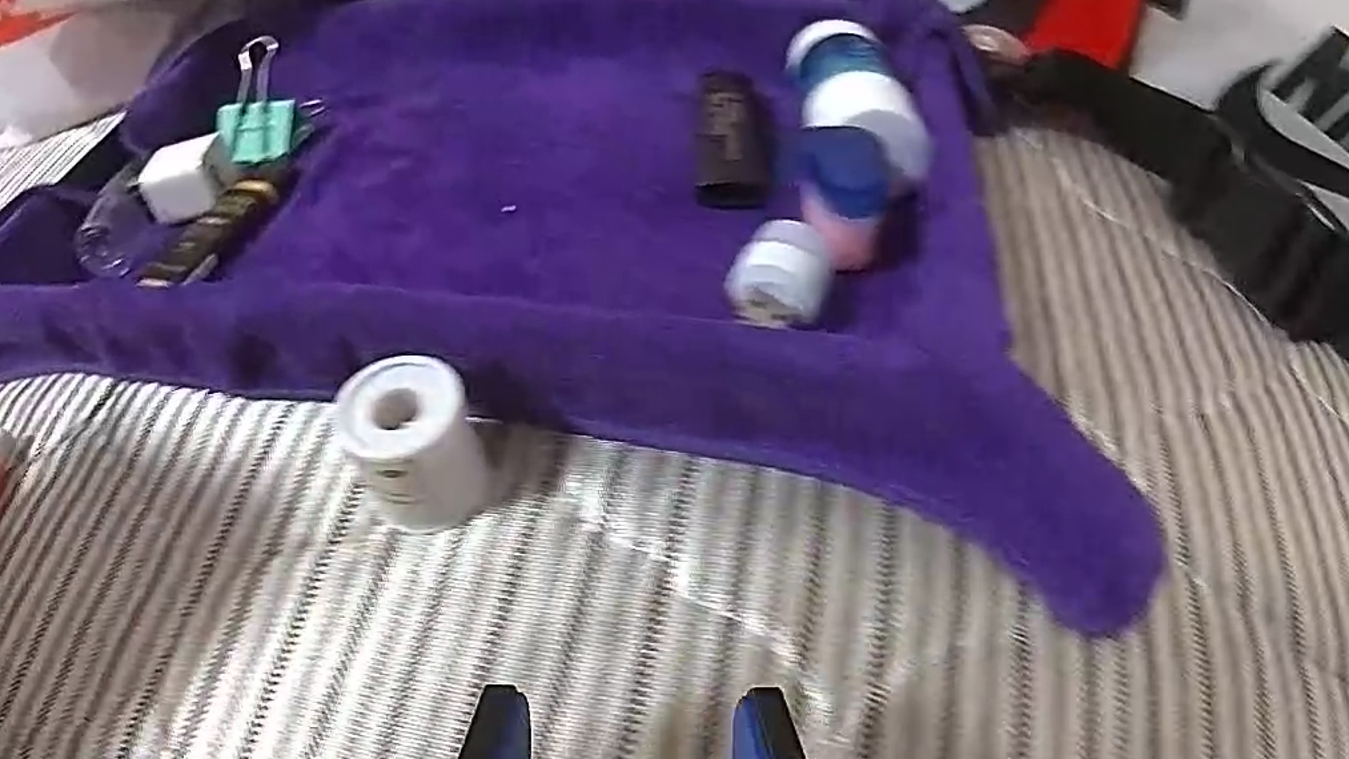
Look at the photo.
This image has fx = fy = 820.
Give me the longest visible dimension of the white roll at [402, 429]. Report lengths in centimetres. It's 4 cm long.
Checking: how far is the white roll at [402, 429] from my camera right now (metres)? About 0.17 m.
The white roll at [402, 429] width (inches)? Best guess: 1 in.
